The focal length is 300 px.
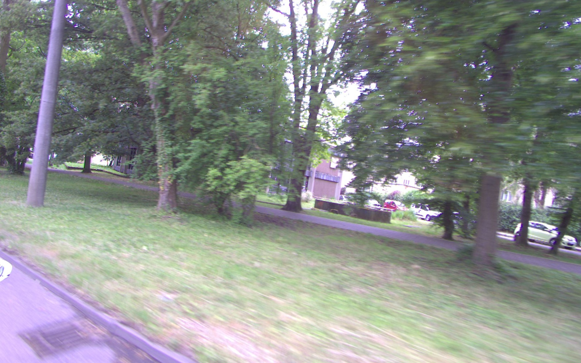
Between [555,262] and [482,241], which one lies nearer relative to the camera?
[482,241]

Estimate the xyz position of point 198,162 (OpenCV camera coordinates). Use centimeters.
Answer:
(-292, -82, 937)

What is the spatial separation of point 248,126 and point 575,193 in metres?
7.09

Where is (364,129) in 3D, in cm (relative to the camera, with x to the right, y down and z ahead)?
(225, -180, 922)

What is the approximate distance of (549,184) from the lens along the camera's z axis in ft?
14.1

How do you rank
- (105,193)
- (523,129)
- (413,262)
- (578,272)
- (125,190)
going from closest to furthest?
(523,129) → (413,262) → (578,272) → (105,193) → (125,190)

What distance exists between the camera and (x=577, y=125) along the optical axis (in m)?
4.01

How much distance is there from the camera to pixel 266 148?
9.51 meters

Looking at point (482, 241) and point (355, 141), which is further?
point (355, 141)

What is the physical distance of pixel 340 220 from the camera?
1572cm

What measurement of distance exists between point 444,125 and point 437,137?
0.72 feet

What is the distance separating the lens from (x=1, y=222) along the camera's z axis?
568 centimetres

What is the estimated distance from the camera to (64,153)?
1037cm

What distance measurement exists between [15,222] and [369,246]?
27.8 feet

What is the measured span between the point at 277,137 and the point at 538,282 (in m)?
7.79

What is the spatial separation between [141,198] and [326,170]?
25.3 m

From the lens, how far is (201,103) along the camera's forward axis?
7.36m

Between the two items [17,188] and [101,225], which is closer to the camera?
[101,225]

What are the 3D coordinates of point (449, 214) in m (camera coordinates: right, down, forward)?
(7.53, 1.12, 14.23)

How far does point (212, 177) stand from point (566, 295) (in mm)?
8114

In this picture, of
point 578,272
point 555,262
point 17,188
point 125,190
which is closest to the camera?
point 578,272

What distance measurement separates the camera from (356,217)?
1991cm

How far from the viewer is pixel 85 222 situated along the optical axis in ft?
22.4
